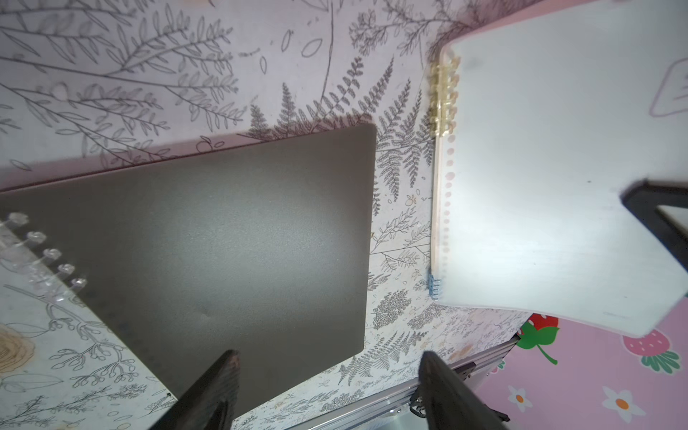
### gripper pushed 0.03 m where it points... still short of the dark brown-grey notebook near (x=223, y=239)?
Yes

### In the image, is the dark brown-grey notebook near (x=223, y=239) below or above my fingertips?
Above

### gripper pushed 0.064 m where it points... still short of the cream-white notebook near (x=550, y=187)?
Yes

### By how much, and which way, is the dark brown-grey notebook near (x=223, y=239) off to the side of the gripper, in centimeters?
Left 6.7 cm

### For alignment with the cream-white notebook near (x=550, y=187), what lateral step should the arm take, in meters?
Right 0.159 m

